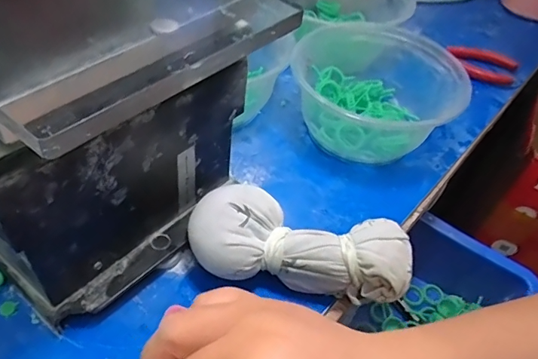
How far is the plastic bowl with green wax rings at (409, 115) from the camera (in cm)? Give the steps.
Edges: (299, 90), (472, 90)
True size ≈ 14.6 cm
Size in the image = 472 - 299 = 173 px
Focal length ≈ 450 px
Depth = focal length · true size / size in the image = 450 · 14.6 / 173 = 38.0 cm
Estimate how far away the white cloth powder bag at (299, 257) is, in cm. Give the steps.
Edges: (187, 222), (412, 265)
True size ≈ 14.4 cm
Size in the image = √((412 - 187)² + (265 - 222)²) = 229 px
Depth = focal length · true size / size in the image = 450 · 14.4 / 229 = 28.3 cm
